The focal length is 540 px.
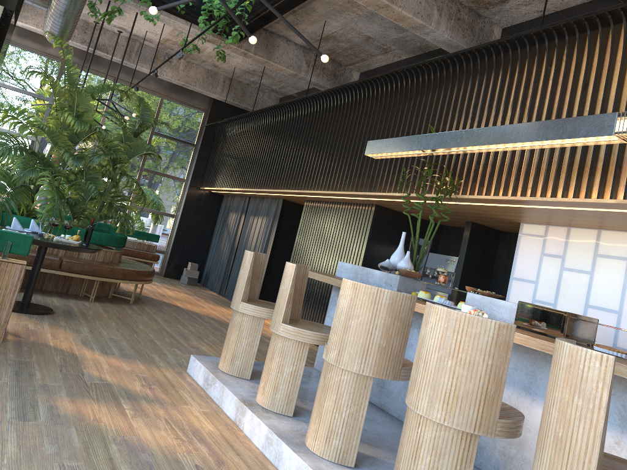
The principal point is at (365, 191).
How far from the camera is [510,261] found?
664cm

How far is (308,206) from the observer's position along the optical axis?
874 cm

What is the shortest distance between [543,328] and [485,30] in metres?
4.34

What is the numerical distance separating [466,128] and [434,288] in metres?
1.89

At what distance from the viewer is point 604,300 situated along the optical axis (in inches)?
188

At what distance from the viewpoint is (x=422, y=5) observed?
606cm

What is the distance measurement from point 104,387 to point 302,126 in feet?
17.7

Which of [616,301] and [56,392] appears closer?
[56,392]

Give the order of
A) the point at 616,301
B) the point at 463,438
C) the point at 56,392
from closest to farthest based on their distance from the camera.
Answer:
the point at 463,438
the point at 56,392
the point at 616,301

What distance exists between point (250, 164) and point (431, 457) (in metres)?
8.17

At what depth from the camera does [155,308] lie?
746cm

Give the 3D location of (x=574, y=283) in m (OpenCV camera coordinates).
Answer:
(1.95, 0.85, 5.06)

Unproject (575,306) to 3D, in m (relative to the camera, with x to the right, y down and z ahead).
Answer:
(1.93, 1.05, 4.99)

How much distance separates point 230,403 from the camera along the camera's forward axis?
12.4 feet

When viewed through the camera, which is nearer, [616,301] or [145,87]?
[616,301]

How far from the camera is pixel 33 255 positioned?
6346 millimetres

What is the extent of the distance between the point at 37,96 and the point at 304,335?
31.0 feet

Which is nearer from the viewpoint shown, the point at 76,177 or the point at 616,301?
the point at 616,301

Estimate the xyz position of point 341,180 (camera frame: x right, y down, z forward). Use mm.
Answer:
(-304, -147, 7066)

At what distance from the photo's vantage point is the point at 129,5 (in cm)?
757

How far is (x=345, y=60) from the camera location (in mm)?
9061

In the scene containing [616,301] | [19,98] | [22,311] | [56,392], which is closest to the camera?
[56,392]

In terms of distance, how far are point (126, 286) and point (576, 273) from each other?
7093 millimetres
